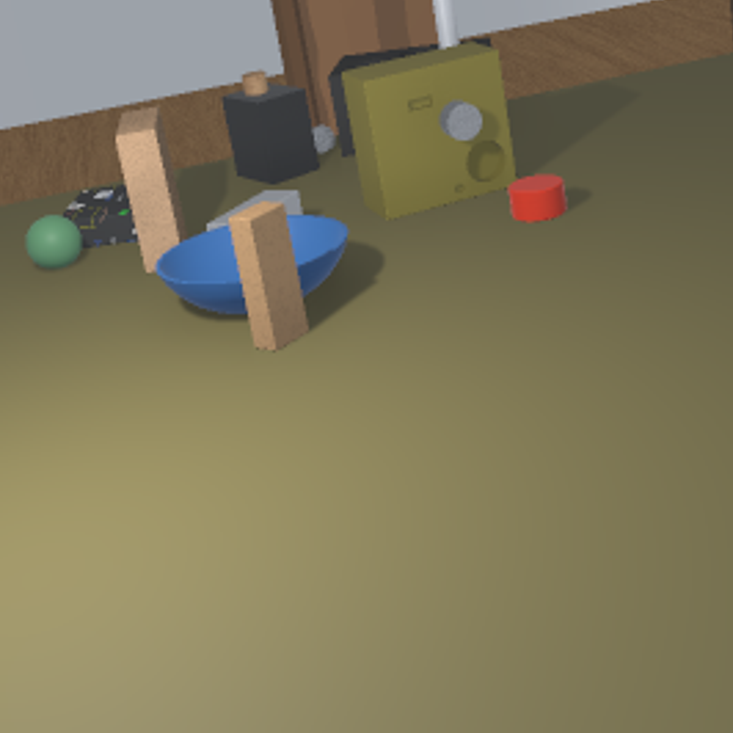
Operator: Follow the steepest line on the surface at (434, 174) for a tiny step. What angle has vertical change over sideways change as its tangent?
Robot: 90°
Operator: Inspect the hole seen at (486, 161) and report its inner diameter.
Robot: 3.4 centimeters
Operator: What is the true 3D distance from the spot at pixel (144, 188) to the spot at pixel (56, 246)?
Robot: 9.5 centimeters
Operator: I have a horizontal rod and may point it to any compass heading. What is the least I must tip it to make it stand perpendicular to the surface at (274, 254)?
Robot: 0°
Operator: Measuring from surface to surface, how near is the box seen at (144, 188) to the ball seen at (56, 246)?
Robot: 4.8 centimeters
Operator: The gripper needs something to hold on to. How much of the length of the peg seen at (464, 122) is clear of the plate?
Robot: 1.6 centimeters
